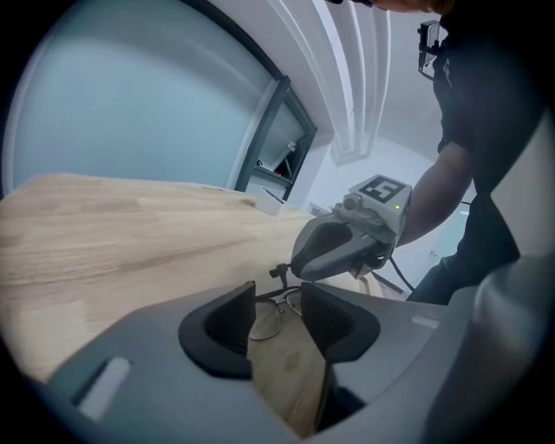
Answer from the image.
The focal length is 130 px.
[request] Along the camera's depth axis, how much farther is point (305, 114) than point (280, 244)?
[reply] About 1.03 meters
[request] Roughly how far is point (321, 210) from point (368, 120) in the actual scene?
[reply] About 1.82 meters
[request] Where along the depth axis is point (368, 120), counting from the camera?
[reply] About 1.63 meters
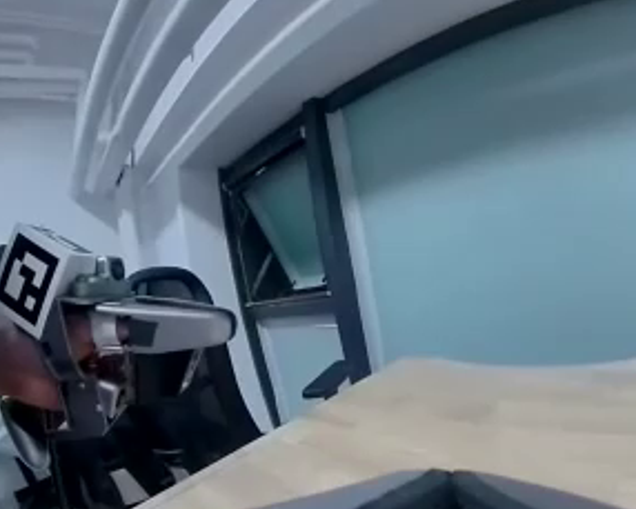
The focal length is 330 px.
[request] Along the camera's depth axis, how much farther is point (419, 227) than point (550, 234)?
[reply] About 0.39 meters
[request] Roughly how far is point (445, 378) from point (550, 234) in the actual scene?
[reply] About 0.61 meters
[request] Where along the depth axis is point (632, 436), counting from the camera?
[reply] About 0.26 meters
